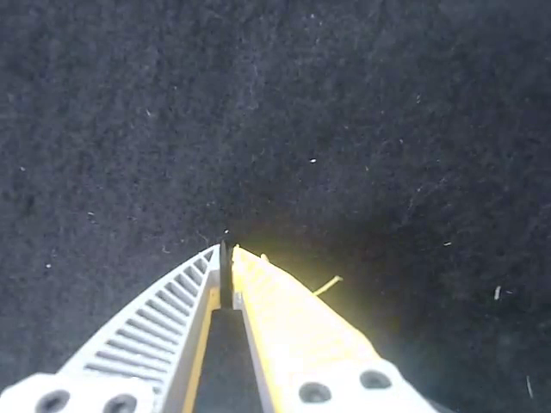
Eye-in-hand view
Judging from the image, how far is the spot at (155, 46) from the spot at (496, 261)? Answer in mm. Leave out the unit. 114
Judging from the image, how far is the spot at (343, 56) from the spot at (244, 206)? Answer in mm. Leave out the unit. 50
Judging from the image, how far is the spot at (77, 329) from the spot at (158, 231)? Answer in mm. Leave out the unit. 41
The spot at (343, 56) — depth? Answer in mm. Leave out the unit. 107
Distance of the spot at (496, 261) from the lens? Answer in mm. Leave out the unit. 113
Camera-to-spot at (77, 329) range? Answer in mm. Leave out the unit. 122
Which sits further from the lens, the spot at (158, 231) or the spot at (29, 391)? spot at (158, 231)
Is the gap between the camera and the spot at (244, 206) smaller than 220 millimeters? Yep
